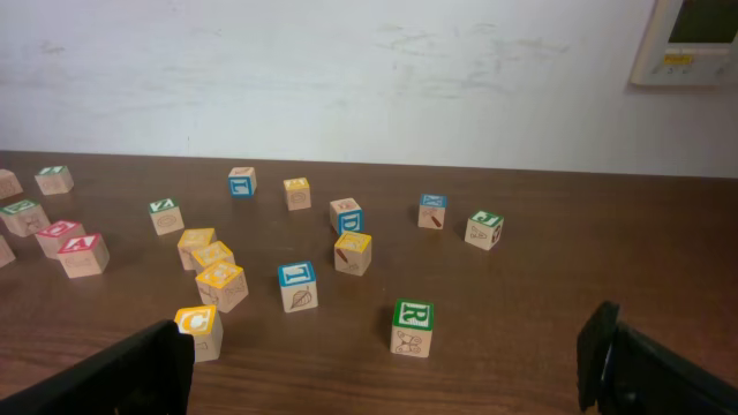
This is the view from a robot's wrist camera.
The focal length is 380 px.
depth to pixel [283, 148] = 64.0 cm
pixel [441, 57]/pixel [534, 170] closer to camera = pixel [441, 57]
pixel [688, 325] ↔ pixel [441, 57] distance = 43.1 cm
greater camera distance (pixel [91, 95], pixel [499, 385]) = pixel [91, 95]
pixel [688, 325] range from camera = 32.8 cm
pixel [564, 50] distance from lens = 53.5 cm
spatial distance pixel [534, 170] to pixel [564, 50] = 19.1 cm
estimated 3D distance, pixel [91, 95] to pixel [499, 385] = 72.2 cm
